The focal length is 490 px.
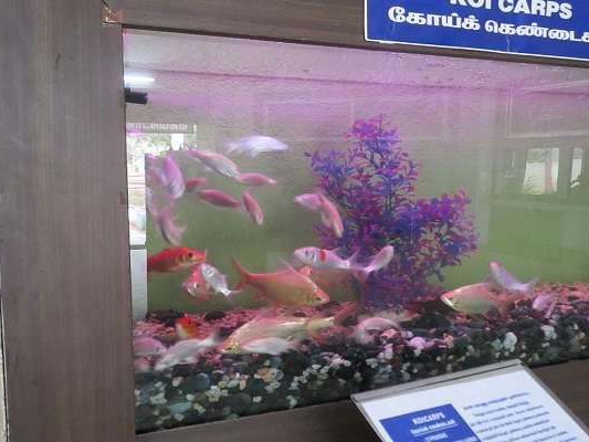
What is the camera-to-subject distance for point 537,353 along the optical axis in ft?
6.06

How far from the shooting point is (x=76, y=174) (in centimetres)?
120

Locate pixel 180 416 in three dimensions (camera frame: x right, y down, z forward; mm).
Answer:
(-329, 565, 1438)

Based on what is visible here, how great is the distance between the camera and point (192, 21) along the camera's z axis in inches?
50.0

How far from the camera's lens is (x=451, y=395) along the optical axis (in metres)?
1.30

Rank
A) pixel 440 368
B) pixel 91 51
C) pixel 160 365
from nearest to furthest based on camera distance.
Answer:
pixel 91 51, pixel 160 365, pixel 440 368

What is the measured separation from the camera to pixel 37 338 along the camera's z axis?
120cm

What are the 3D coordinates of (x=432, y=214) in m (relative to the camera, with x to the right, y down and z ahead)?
(0.53, -0.02, 1.89)

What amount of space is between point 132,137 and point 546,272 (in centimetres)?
177

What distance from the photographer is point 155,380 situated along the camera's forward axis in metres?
1.44

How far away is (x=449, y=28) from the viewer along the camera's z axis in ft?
4.85

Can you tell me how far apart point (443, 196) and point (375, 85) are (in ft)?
1.69

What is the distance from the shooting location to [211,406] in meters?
1.48

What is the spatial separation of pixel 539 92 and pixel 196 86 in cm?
133

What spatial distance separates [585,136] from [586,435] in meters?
1.37

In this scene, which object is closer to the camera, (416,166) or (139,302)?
(139,302)

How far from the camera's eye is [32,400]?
3.99 ft

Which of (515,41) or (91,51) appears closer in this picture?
(91,51)

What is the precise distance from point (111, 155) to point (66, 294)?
36 cm

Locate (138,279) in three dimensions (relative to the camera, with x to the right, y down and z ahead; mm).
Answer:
(-432, 161, 1382)

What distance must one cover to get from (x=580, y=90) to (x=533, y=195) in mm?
453

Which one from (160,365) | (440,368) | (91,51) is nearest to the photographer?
(91,51)
